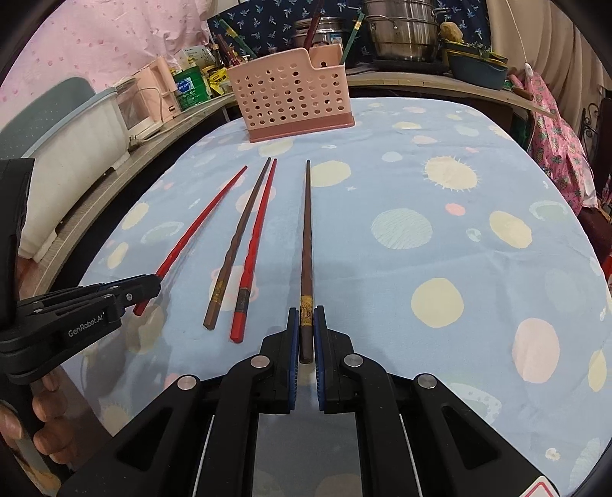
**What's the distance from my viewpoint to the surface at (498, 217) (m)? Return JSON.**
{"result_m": 0.158}

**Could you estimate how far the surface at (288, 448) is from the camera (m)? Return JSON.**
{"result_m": 0.095}

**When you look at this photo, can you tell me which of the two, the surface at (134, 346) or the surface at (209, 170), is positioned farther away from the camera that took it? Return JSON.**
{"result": "surface at (209, 170)"}

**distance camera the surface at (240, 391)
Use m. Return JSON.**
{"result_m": 0.058}

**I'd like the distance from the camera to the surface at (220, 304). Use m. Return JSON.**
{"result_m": 0.166}

